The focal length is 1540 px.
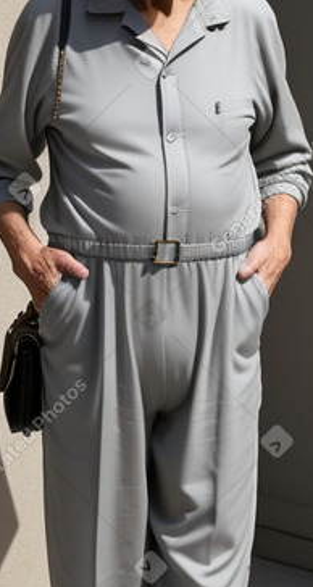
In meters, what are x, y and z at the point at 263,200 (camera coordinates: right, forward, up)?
(0.20, 2.89, 0.17)

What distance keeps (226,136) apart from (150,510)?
68 centimetres

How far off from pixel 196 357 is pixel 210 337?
43mm

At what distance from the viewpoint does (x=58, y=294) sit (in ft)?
8.84

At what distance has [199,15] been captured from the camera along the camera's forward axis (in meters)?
2.72

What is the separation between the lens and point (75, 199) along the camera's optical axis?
2689 millimetres

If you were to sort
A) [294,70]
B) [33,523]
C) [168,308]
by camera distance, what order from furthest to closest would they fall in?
[294,70] → [33,523] → [168,308]

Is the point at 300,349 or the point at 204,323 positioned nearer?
the point at 204,323

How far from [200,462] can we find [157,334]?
0.79 ft

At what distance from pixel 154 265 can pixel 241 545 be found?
1.75 feet

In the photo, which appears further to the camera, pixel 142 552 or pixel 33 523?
pixel 33 523

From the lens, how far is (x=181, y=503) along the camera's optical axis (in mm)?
2698

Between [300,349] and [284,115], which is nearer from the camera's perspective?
[284,115]

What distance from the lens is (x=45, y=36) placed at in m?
2.71

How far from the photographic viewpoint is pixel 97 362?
2689 mm

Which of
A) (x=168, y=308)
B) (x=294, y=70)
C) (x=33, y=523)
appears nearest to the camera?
(x=168, y=308)

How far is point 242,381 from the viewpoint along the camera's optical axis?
272 cm

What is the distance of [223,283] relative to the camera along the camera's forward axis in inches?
106

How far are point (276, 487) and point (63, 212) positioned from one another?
105 inches

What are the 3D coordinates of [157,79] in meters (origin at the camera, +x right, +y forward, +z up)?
(0.00, 2.66, 0.37)

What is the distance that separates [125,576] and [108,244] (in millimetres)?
597

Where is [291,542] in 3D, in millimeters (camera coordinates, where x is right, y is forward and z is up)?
(452, 5137, -837)

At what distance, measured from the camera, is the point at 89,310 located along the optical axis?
106 inches
